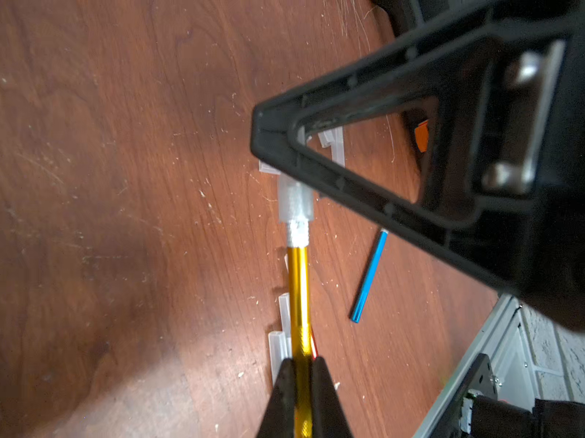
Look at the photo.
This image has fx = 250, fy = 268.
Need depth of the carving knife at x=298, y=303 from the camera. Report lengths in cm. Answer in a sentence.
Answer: The camera sees the carving knife at x=298, y=303 at a depth of 8.2 cm.
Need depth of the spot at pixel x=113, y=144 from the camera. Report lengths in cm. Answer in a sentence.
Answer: The camera sees the spot at pixel x=113, y=144 at a depth of 13.9 cm.
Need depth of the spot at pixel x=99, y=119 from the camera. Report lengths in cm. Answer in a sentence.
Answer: The camera sees the spot at pixel x=99, y=119 at a depth of 13.8 cm.
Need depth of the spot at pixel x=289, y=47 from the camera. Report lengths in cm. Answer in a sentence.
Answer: The camera sees the spot at pixel x=289, y=47 at a depth of 22.4 cm.
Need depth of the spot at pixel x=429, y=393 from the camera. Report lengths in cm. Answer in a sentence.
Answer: The camera sees the spot at pixel x=429, y=393 at a depth of 27.7 cm.
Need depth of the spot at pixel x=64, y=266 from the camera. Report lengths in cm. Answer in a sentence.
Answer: The camera sees the spot at pixel x=64, y=266 at a depth of 12.1 cm.
